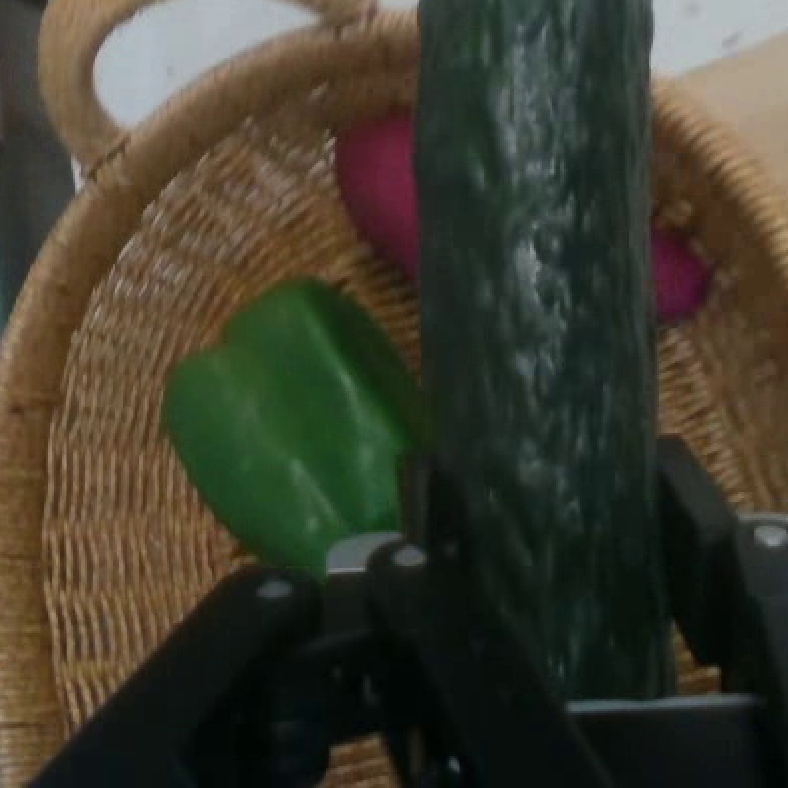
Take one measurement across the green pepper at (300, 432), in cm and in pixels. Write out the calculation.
True span ≈ 7.1 cm
Edges: (204, 501), (402, 360)
Span in pixels = sqrt((402 - 204)^2 + (501 - 360)^2) = 243 px
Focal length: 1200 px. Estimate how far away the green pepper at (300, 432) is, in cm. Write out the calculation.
Distance from the camera = focal length * true span / span in pixels = 1200 * 7.1 / 243 = 35.1 cm
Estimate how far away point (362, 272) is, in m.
0.39
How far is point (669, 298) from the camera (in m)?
0.32
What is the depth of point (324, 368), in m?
0.34
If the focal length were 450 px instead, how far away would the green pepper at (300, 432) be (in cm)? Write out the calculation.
Distance from the camera = focal length * true span / span in pixels = 450 * 7.1 / 243 = 13.1 cm
